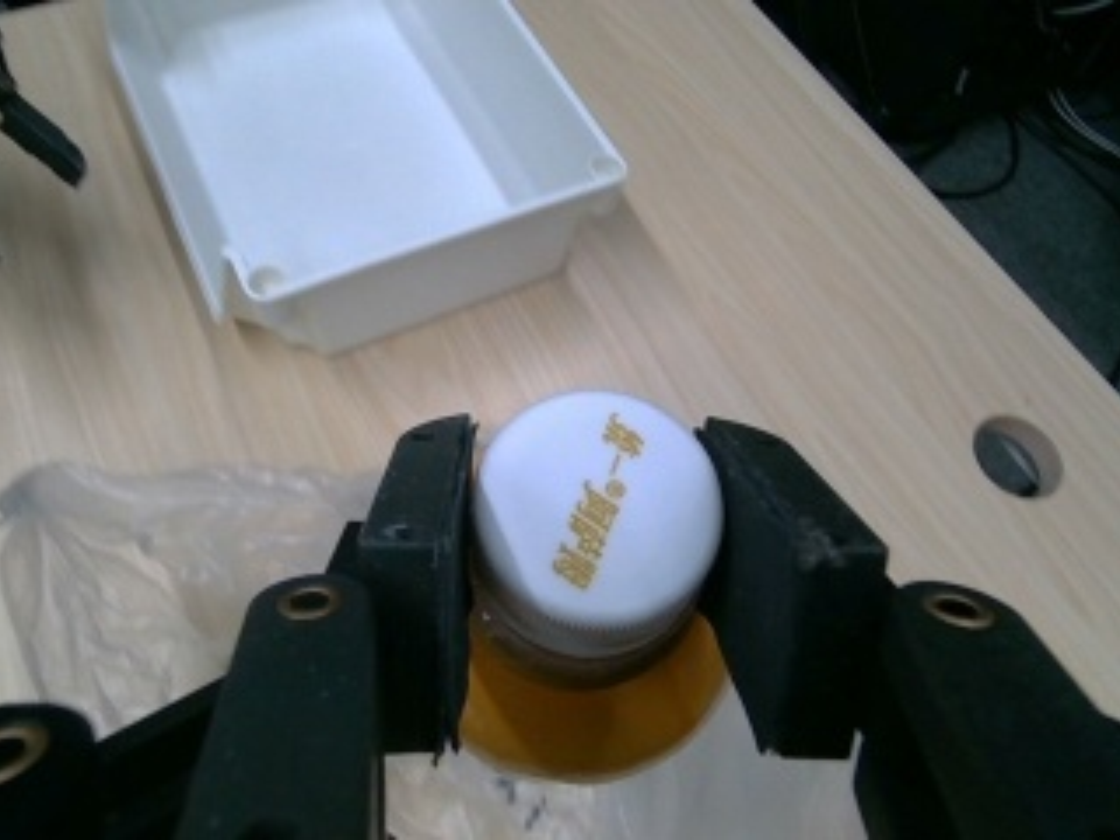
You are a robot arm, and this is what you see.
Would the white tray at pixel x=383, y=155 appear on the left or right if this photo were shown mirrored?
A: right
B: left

A: right

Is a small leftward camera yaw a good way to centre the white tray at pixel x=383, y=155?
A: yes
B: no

A: yes

